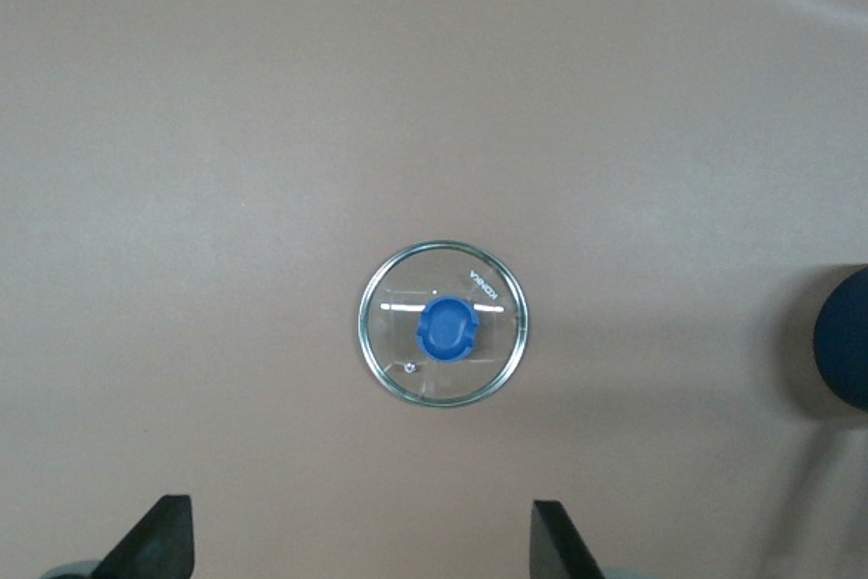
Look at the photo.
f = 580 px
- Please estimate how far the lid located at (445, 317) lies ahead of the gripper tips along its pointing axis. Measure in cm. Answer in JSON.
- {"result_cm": 38.5}
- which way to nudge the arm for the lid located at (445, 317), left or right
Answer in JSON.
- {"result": "right"}
